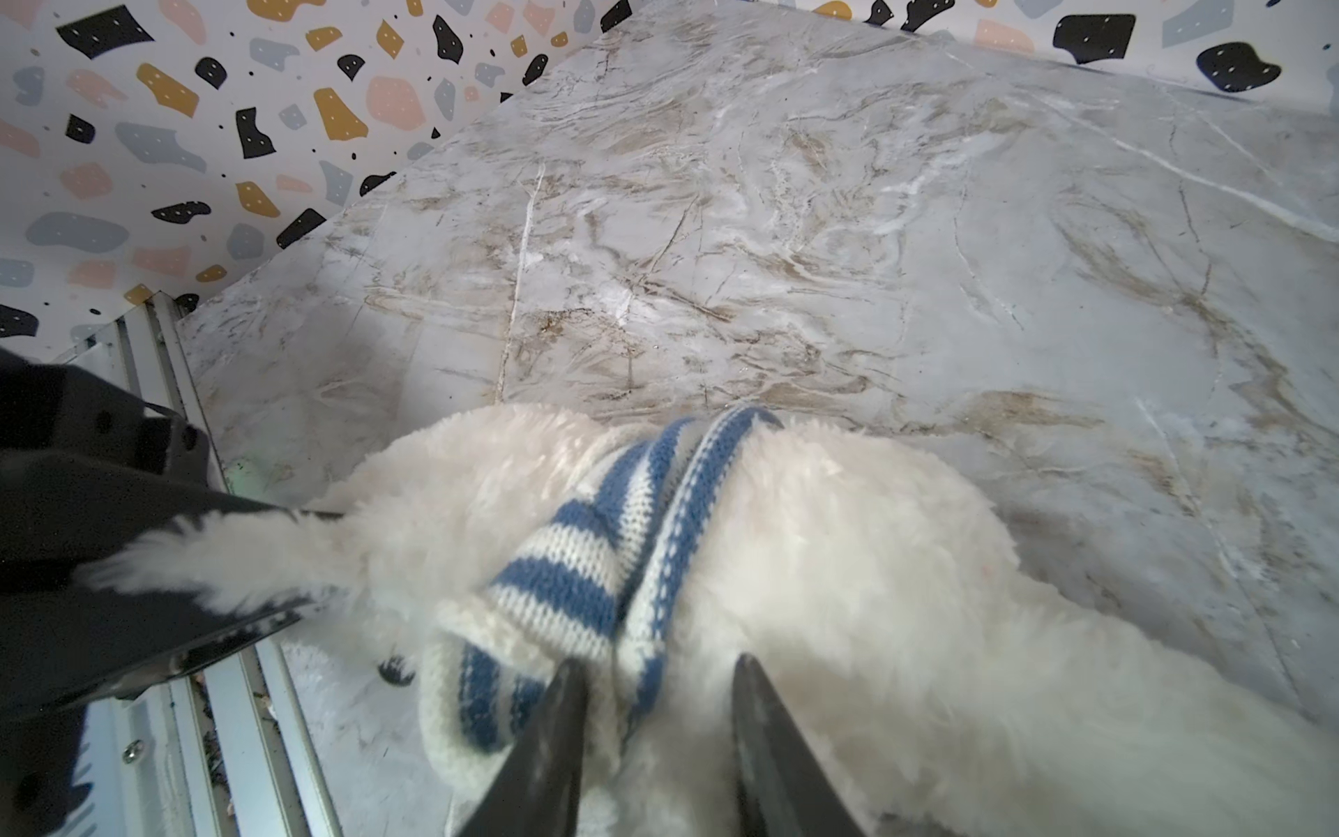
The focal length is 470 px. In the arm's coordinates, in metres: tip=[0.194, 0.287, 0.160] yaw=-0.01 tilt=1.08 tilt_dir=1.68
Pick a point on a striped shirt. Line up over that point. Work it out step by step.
Striped shirt: pixel (572, 572)
Going straight down, the gripper lands at: (654, 681)
Offset right in the picture ≈ -0.013 m
Offset up in the picture ≈ 0.017 m
Picture right, in the arm's axes = (cos(yaw), sin(yaw)) = (cos(-0.01), sin(-0.01)) = (1.000, -0.010)
Picture up, in the arm's axes = (-sin(yaw), cos(yaw)) = (0.010, 1.000)
Move = offset right × picture right + offset up × picture up = -0.013 × (1.000, -0.010) + 0.017 × (0.010, 1.000) = (-0.013, 0.017) m
New position = tip + move = (0.194, 0.287) + (-0.013, 0.017) = (0.181, 0.304) m
Distance to move = √((-0.013)² + 0.017²) = 0.021 m
Already lined up (within 0.02 m)? 0.021 ≥ 0.02, so no
